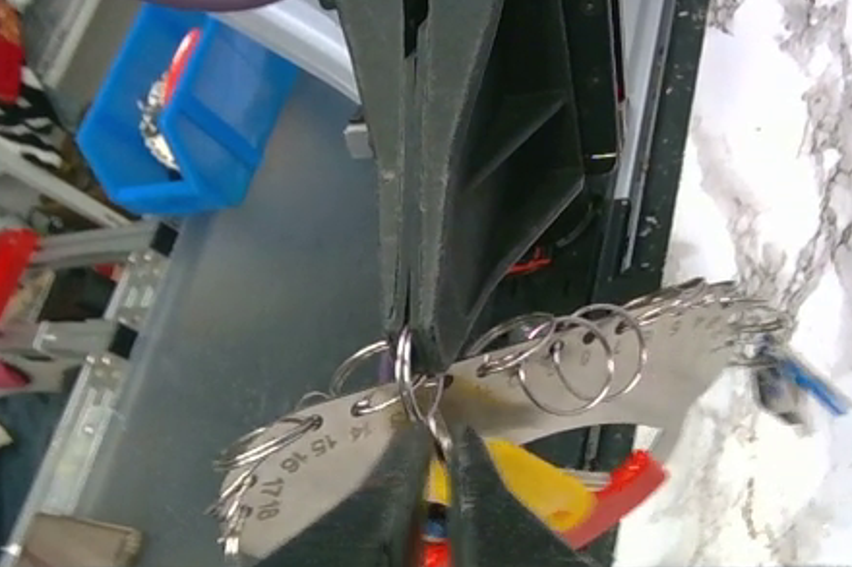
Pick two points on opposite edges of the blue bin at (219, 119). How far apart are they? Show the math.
Actual size ≈ 18.7 cm
Opposite edges: (104, 79), (261, 160)
Size in the image = √((261 - 104)² + (160 - 79)²) = 177 px
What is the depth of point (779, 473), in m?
0.38
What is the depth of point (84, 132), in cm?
75.1
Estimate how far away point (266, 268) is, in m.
0.69
